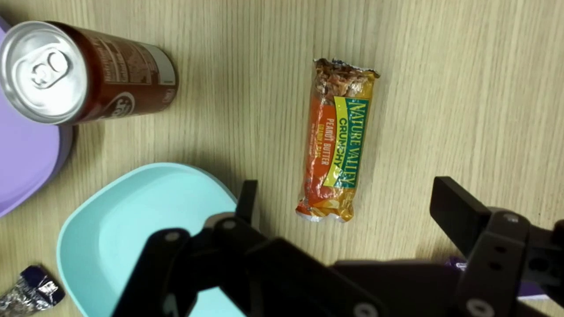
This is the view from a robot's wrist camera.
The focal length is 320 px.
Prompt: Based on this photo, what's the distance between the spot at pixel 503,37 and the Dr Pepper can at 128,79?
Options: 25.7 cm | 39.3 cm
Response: 25.7 cm

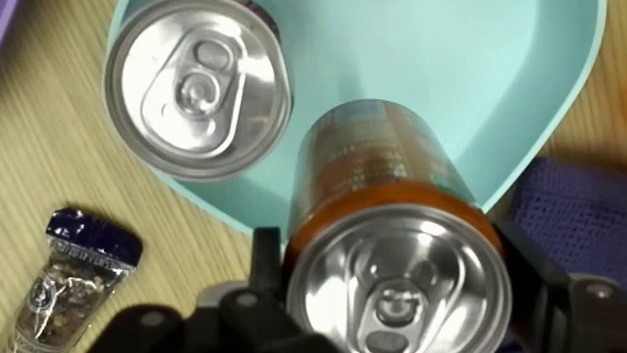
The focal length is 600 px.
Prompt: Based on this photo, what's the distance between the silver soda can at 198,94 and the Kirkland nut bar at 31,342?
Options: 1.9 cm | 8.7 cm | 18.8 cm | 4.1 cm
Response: 18.8 cm

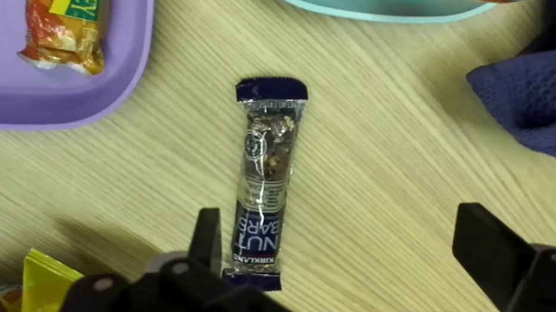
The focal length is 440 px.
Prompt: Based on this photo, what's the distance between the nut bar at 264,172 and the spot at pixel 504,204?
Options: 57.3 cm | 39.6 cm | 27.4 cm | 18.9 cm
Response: 18.9 cm

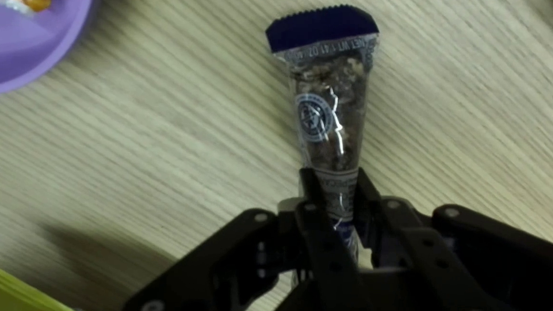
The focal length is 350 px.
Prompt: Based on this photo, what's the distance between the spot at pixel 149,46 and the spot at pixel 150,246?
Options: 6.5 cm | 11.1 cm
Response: 11.1 cm

